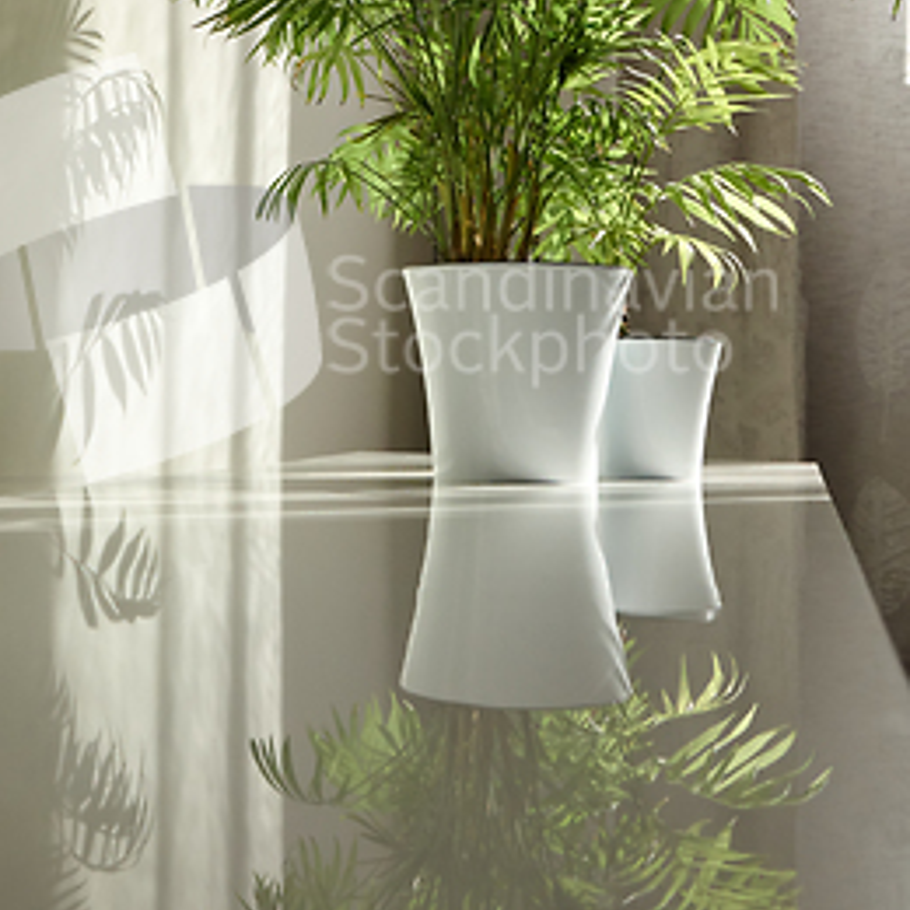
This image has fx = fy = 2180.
> How wide is the white vase at pixel 516,365 from the gripper's point of view?
0.4ft
> Please report the distance between the lens and the potted palm plant at pixel 488,8.
4.7ft
> Report the depth value at the white vase at pixel 516,365.
4.3ft
> Work out how far the potted palm plant at pixel 488,8 is from the white vase at pixel 516,365.
0.8ft
